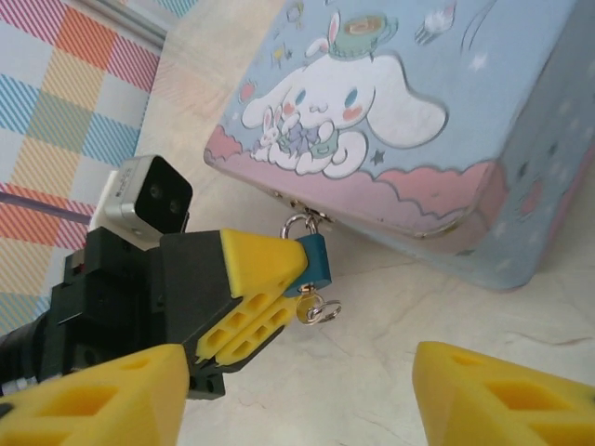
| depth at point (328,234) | 10.3 inches |
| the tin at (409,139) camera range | 4.8 inches |
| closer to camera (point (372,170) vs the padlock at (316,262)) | Point (372,170) |
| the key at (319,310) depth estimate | 6.7 inches |
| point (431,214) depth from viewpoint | 4.3 inches |
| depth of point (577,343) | 5.7 inches |
